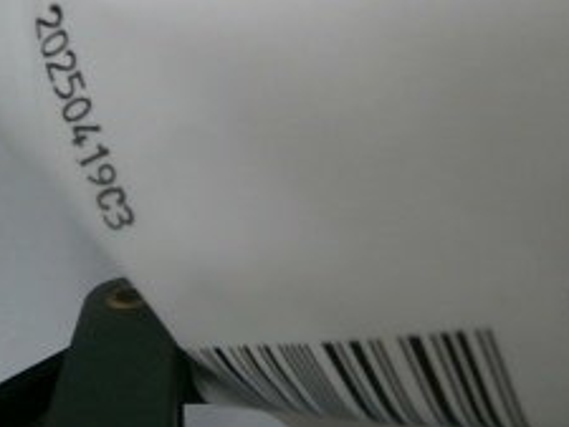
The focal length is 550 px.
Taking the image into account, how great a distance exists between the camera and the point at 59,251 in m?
0.17

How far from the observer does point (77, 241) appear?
173 millimetres

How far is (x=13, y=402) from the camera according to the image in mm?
74

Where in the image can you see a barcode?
(367, 380)

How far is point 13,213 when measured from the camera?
186mm

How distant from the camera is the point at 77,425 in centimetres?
6.3

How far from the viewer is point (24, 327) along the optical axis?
16.0 centimetres
